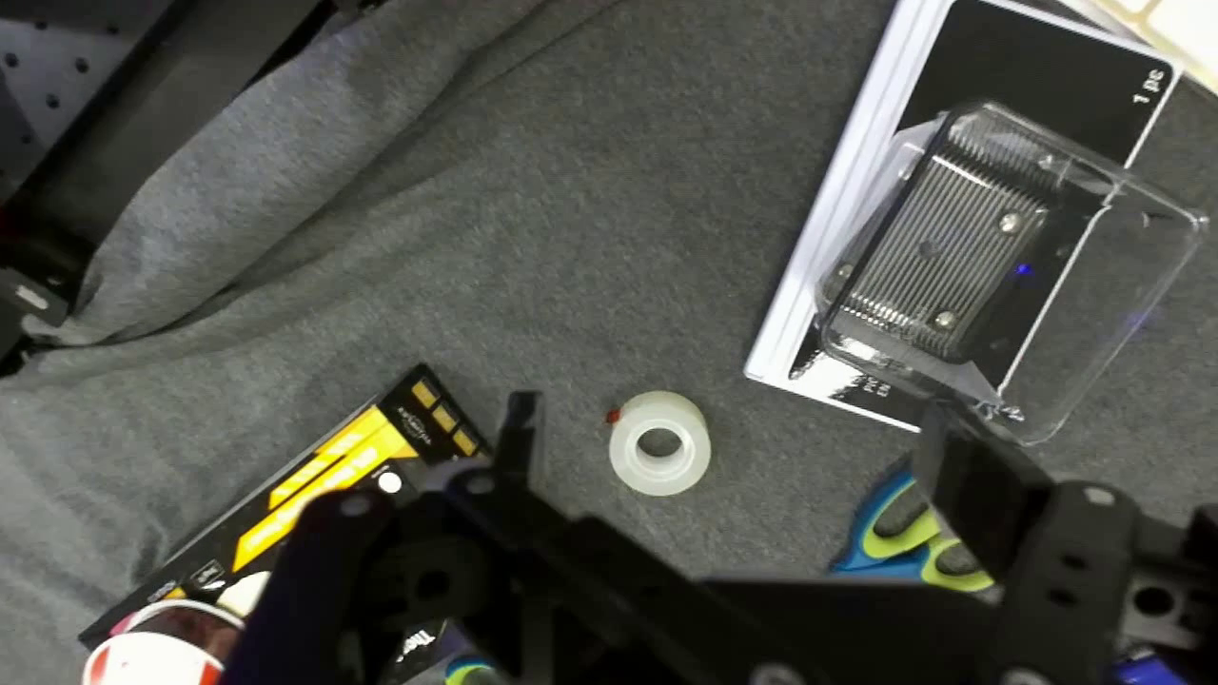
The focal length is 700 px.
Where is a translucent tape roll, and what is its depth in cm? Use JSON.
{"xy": [658, 479], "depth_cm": 38.1}
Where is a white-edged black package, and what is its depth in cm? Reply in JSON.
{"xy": [1036, 68], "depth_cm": 31.0}
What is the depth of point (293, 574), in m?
0.092
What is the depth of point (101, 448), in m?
0.423
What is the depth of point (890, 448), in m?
0.382
